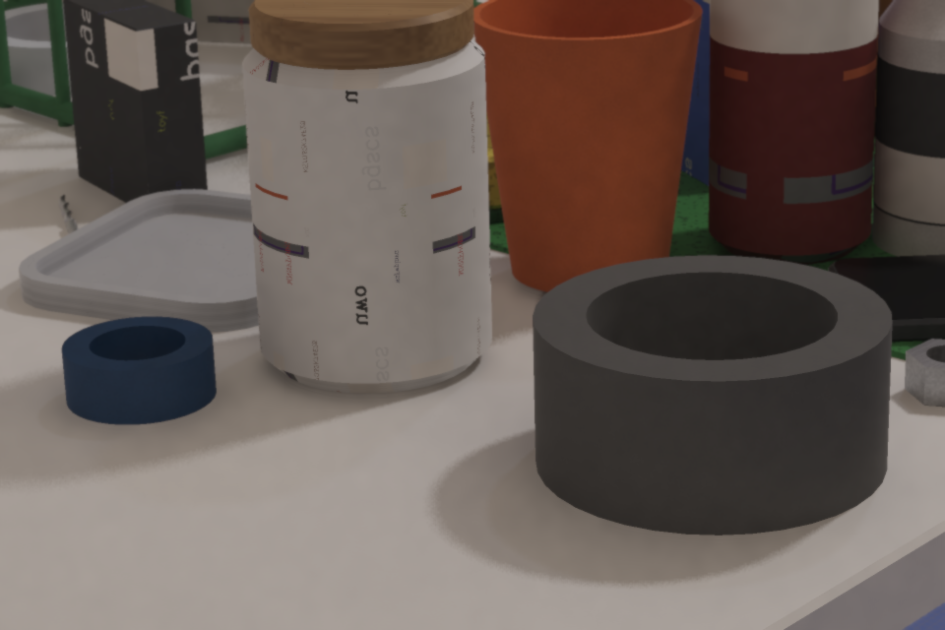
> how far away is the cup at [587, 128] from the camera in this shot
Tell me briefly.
33.5 inches.
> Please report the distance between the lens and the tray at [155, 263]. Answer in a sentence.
It's about 36.5 inches away.
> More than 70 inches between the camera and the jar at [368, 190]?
No
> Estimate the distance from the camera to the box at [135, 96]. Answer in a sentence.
It's 38.4 inches away.
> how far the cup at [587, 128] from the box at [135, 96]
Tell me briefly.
About 8.6 inches apart.
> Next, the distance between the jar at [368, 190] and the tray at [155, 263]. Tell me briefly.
Roughly 7.0 inches in a straight line.
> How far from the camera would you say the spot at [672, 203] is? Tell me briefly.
Around 34.9 inches.
